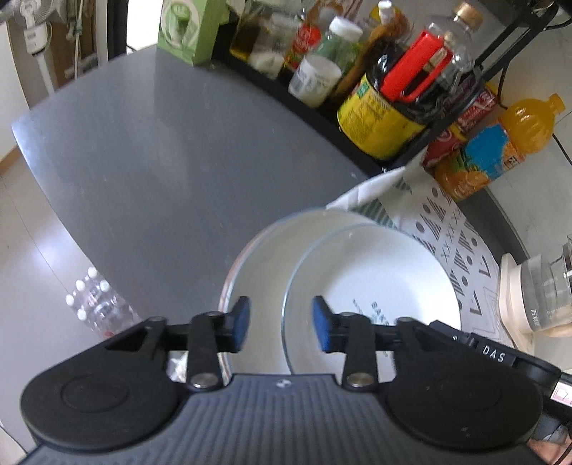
point (410,116) further than 10 centimeters from cam
1) No 2) Yes
Answer: 2
Could you estimate how far point (232,45) is from the camera?
1) 51.6 centimeters 2) 31.3 centimeters 3) 19.0 centimeters 4) 11.5 centimeters
Answer: 2
Determine whether point (463,205) or point (216,292) is closer to the camera.
1) point (216,292) 2) point (463,205)
Answer: 1
Give an estimate of the distance between point (463,205) and point (232,45).
1) 22.9 centimeters 2) 98.3 centimeters 3) 203.6 centimeters 4) 47.5 centimeters
Answer: 4
